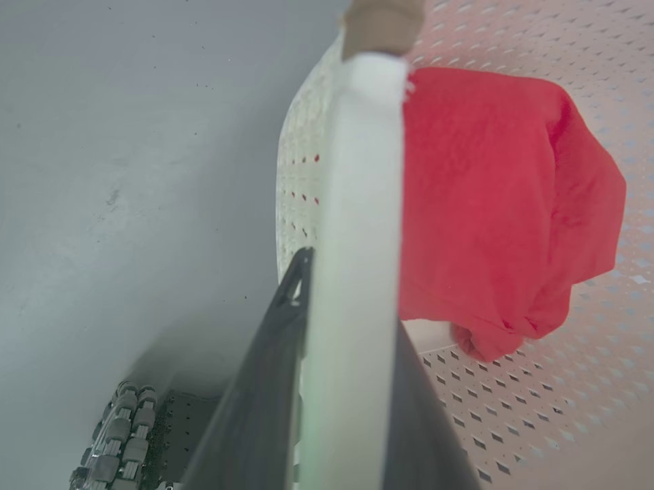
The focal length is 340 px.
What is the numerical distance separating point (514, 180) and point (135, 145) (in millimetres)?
373

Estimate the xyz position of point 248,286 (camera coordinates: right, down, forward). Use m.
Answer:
(-0.102, 0.054, 0.448)

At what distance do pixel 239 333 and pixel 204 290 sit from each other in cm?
7.7

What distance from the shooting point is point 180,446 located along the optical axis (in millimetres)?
354

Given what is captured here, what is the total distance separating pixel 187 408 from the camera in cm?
42.0

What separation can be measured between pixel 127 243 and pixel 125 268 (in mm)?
31

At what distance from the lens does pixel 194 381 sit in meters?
0.459

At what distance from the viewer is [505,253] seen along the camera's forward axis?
0.199 m

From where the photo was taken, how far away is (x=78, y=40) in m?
0.331

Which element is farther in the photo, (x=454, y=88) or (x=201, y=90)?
(x=201, y=90)

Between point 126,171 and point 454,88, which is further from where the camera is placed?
point 126,171

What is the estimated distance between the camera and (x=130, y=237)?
39.1cm

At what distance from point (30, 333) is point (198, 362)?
19.0 cm

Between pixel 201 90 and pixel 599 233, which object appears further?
pixel 201 90

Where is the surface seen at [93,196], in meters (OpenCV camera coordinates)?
(-0.255, -0.053, 0.369)

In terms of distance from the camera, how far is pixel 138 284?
40.7 cm

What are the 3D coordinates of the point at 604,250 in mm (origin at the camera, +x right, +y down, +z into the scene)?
(194, 4, 222)

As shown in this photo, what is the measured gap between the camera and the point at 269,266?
0.446 m

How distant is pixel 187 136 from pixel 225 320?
236 millimetres

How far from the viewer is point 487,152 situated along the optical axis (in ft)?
0.586

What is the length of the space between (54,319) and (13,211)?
128 mm
